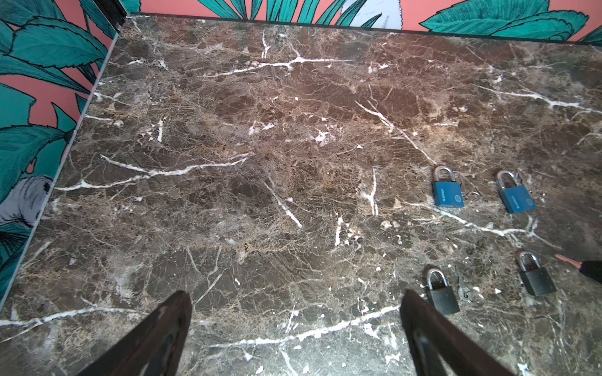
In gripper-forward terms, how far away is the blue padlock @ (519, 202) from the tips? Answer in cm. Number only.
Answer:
19.9
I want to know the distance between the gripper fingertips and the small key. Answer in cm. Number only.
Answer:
30.8
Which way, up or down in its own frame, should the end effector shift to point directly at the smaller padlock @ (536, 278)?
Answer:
down
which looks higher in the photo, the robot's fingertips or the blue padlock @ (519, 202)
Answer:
the blue padlock @ (519, 202)
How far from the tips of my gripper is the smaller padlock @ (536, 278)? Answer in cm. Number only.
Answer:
38.0
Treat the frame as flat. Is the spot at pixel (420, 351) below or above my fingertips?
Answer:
below
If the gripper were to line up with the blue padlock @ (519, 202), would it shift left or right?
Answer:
right
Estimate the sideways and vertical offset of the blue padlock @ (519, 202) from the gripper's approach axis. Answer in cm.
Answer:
right: 33.4, then down: 7.8
